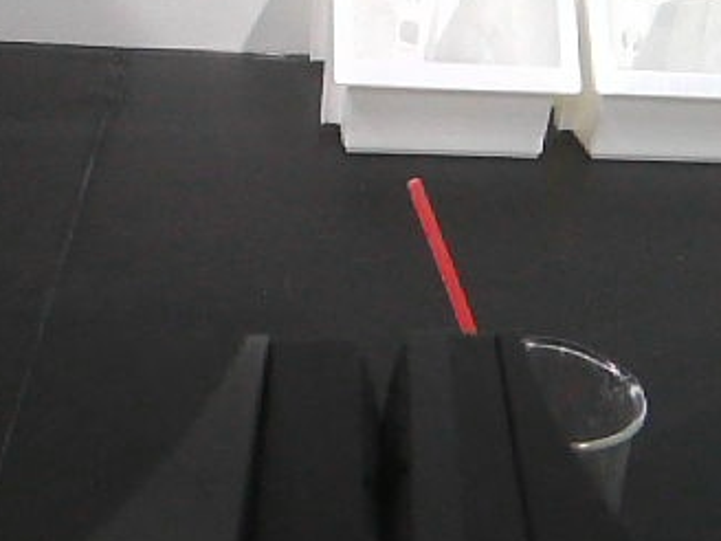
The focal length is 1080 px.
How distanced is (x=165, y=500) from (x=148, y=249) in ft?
1.508

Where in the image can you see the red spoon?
[445, 256]

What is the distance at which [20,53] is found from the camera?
783 mm

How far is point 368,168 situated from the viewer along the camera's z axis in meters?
0.647

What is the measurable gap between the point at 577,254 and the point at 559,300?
0.054 meters

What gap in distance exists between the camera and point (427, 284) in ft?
1.738

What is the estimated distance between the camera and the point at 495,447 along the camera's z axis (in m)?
0.094

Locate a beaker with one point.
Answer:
[594,416]

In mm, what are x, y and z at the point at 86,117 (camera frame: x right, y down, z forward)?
(-173, -96, 682)

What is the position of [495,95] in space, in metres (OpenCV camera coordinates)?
(0.083, -0.106, 0.653)

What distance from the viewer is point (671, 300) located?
537mm

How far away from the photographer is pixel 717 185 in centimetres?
66.8

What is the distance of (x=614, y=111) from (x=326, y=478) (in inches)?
24.05

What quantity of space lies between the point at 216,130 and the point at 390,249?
0.179 metres

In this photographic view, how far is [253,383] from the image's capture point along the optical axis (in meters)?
0.105

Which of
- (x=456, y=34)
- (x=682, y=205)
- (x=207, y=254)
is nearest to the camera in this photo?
(x=207, y=254)

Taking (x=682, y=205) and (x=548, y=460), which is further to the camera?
(x=682, y=205)

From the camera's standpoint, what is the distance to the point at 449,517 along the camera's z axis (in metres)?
0.086
